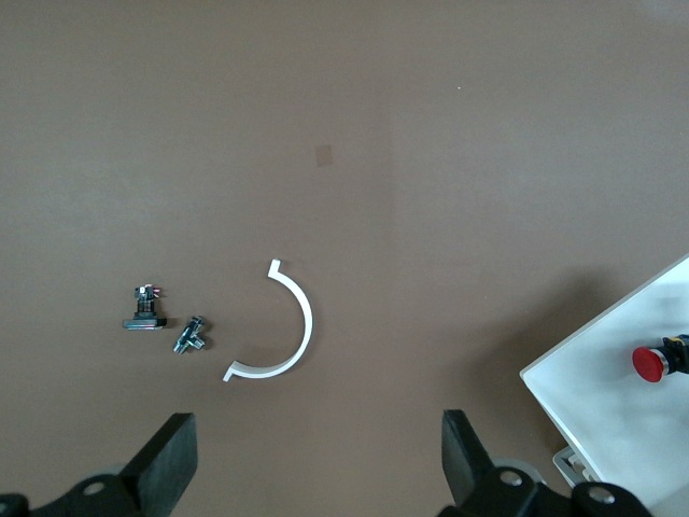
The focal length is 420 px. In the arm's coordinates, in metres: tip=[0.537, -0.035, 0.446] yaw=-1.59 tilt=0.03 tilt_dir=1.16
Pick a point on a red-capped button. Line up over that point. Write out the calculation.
Red-capped button: pixel (649, 366)
Going straight down, the gripper lands at: (351, 282)
Error right in the picture ≈ 0.330 m
Error up in the picture ≈ -0.081 m
Picture right, in the arm's axes = (cos(yaw), sin(yaw)) = (cos(-1.59), sin(-1.59)) = (-0.019, -1.000)
Picture up, in the arm's axes = (-sin(yaw), cos(yaw)) = (1.000, -0.019)
Move = error right × picture right + error up × picture up = 0.330 × (-0.019, -1.000) + (-0.081) × (1.000, -0.019) = (-0.087, -0.328) m
New position = tip + move = (0.537, -0.035) + (-0.087, -0.328) = (0.450, -0.363) m
Distance to move = √((-0.087)² + (-0.328)²) = 0.339 m
Lined up already (within 0.02 m)? 0.339 ≥ 0.02, so no
